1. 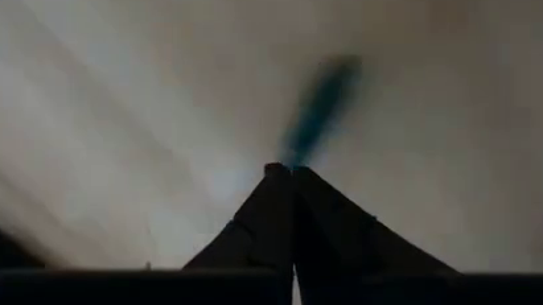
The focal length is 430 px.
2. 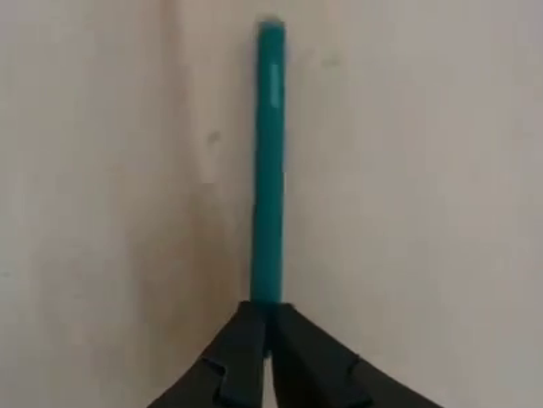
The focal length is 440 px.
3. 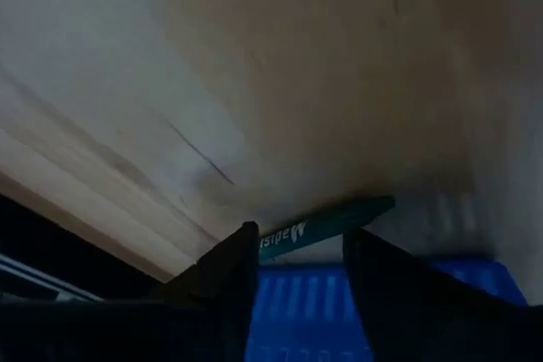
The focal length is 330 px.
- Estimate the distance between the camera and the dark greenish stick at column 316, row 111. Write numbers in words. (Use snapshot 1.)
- Four inches
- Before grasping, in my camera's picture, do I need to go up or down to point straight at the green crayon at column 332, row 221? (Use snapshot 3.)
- Up
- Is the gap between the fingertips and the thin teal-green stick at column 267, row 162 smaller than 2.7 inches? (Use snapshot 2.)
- Yes
